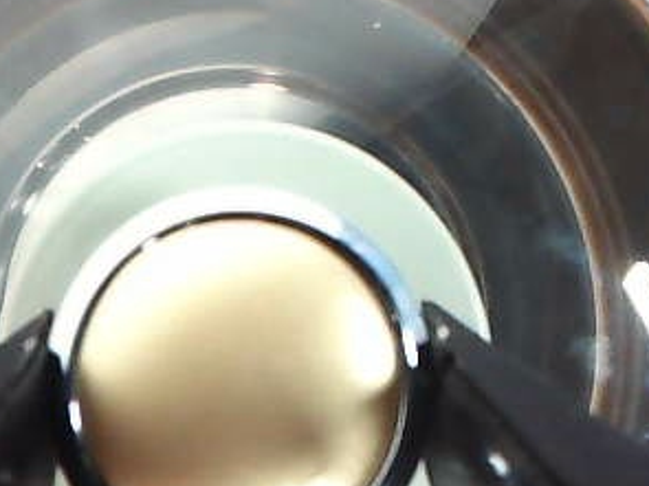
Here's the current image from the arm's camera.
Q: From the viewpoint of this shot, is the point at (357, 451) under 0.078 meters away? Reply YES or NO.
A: NO
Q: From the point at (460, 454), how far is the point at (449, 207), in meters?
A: 0.082 meters
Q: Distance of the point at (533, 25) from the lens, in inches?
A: 7.2 inches
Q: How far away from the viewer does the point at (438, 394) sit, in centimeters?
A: 12.4 centimeters
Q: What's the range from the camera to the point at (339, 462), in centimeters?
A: 11.7 centimeters
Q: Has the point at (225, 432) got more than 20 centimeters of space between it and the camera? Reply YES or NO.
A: NO
